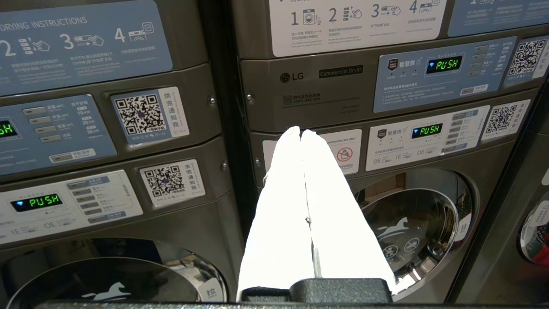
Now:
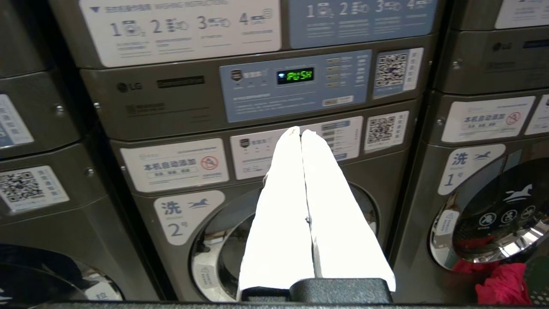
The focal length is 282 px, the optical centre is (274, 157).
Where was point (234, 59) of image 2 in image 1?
[394, 48]
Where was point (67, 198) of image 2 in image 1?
[203, 192]
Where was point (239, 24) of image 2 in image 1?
[408, 12]
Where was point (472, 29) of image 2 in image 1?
out of view
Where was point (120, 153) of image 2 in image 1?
[261, 146]
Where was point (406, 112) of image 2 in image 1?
[528, 101]
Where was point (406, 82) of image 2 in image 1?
[537, 69]
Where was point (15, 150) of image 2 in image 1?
[171, 143]
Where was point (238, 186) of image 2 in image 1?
[365, 177]
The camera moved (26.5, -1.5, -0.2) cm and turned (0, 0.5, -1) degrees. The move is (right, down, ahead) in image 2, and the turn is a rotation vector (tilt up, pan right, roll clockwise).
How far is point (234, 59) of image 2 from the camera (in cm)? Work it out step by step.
Match in image 1: (394, 48)
Lens distortion: small
With the camera's turn undone = (394, 48) rotated by (0, -0.5, 1) degrees = (393, 50)
Parallax in x = 393 - 234 = 159 px
Pixels from centre = 393 - 274 = 119 px
Depth = (focal length * move right - pixels from centre * move ahead) / parallax = (282 * 26.5 - 119 * (-0.2)) / 159 = (7473 - (-23.8)) / 159 = 7496.8 / 159 = 47.1 cm
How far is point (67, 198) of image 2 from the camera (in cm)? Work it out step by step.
Match in image 1: (203, 192)
Lens distortion: small
With the camera's turn undone = (203, 192) rotated by (0, -0.5, 1) degrees = (200, 191)
Parallax in x = 200 - 67 = 133 px
Pixels from centre = 200 - 274 = -74 px
Depth = (focal length * move right - pixels from centre * move ahead) / parallax = (282 * 26.5 - (-74) * (-0.2)) / 133 = (7473 - 14.8) / 133 = 7458.2 / 133 = 56.1 cm
